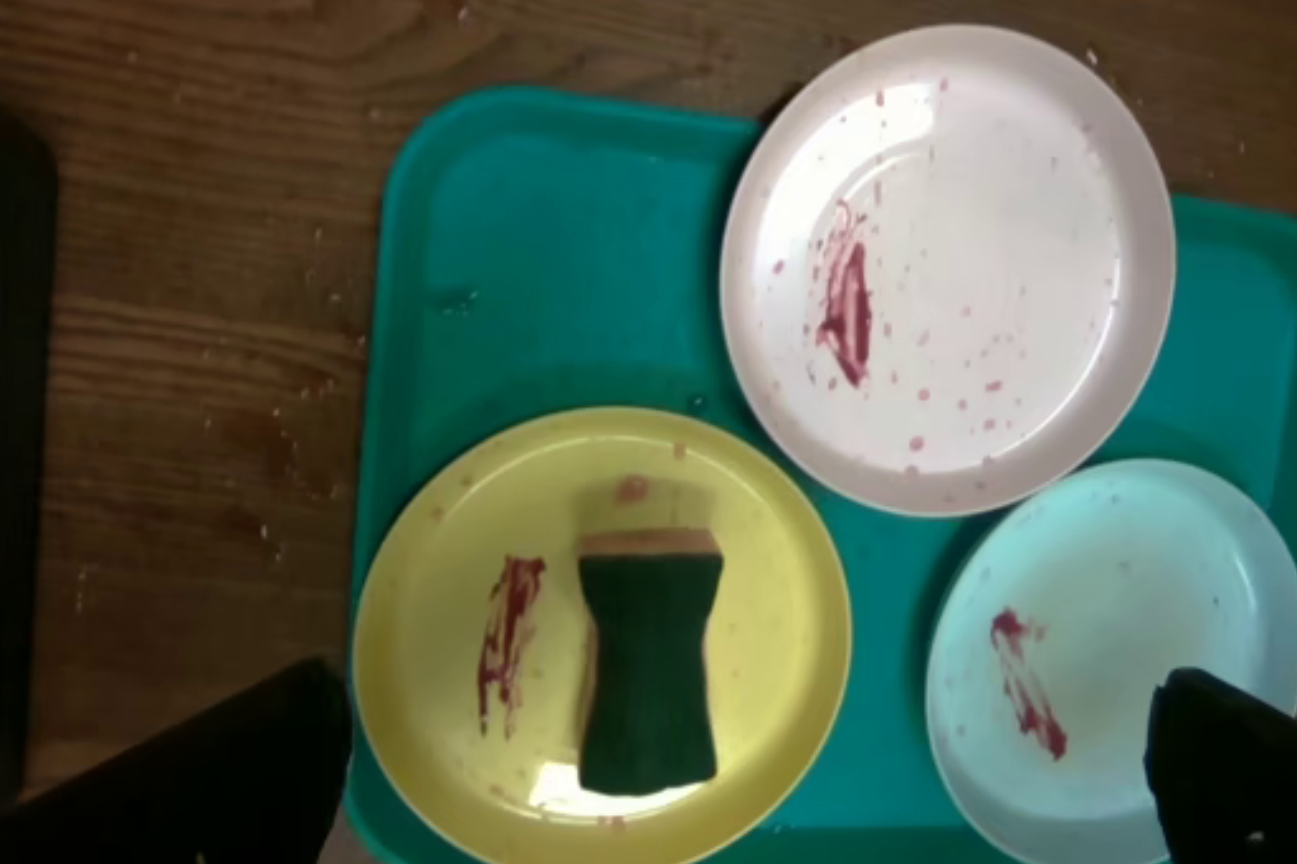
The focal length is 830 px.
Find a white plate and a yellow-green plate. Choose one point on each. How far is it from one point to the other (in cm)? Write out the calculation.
White plate: pixel (953, 165), depth ≈ 32.3 cm
Yellow-green plate: pixel (485, 781), depth ≈ 32.3 cm
Gap across the image ≈ 30.5 cm
Depth gap = 32.3 - 32.3 = 0.0 cm
Straight-line distance = √(gap across the image² + depth gap²) = √(30.5² + 0.0²) = 30.5 cm
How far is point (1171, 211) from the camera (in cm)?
32.1
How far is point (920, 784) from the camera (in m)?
0.365
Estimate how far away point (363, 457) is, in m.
0.294
